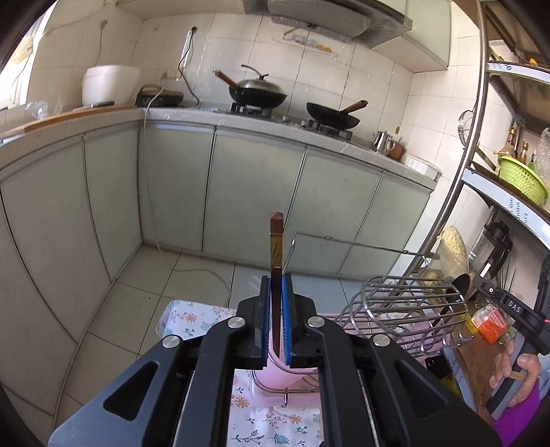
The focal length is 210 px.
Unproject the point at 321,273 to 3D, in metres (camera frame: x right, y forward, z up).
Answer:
(0.275, 1.220, -0.278)

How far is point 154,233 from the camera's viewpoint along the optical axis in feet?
3.397

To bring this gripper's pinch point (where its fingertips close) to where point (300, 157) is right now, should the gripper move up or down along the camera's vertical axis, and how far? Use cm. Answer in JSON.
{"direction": "up", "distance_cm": 32.9}

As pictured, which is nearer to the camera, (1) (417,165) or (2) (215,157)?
(2) (215,157)

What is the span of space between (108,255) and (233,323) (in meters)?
0.958

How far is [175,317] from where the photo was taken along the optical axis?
320 mm

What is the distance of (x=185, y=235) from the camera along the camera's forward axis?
1.046 m

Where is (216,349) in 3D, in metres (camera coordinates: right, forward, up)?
(-0.021, 0.064, -0.043)

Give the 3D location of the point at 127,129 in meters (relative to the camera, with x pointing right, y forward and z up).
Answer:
(-0.616, 0.651, 0.405)

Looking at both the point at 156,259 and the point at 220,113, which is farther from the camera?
the point at 156,259

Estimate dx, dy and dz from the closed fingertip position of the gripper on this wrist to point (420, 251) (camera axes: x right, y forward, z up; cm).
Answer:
(47.8, 44.5, -4.5)

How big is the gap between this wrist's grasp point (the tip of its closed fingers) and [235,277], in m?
1.018

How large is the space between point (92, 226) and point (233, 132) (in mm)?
678

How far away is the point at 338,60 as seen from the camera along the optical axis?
3.446ft

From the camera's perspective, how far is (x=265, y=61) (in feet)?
3.480

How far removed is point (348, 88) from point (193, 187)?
118.3 cm

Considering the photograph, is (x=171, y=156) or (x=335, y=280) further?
(x=335, y=280)

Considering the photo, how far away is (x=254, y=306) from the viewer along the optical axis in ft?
0.310

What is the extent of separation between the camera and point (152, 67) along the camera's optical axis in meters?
0.977

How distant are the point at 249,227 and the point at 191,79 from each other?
3.524 feet

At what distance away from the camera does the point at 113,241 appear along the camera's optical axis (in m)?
0.743

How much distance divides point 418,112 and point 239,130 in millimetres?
1222

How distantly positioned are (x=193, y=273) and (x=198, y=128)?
0.714 m

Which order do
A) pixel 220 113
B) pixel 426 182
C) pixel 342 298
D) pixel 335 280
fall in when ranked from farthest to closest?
pixel 335 280 → pixel 342 298 → pixel 426 182 → pixel 220 113

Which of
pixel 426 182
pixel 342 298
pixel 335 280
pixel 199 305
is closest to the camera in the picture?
pixel 199 305

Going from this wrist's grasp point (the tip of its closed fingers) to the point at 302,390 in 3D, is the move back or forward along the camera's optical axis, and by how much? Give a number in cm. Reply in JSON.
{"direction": "forward", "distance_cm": 10.2}

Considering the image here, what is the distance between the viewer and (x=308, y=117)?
1.268 m
